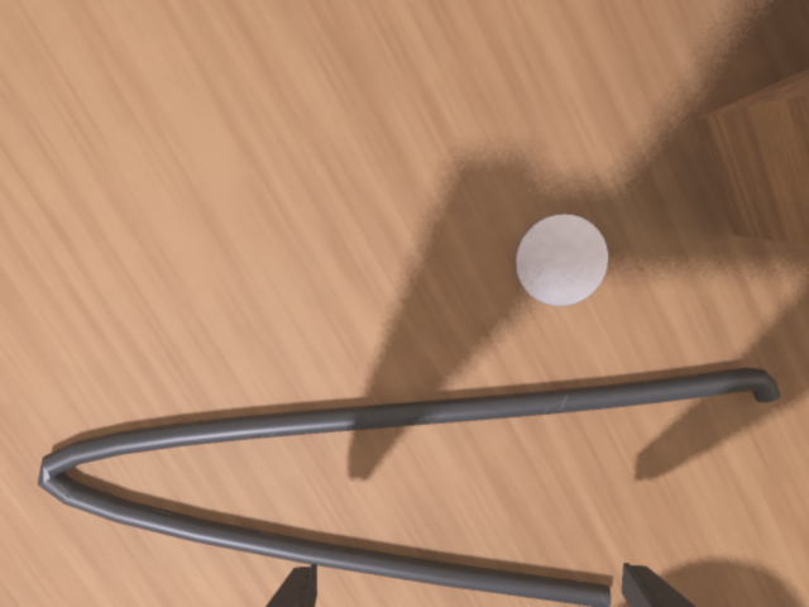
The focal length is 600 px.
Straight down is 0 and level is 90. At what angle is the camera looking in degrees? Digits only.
11
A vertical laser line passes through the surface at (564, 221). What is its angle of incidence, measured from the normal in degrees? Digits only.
1
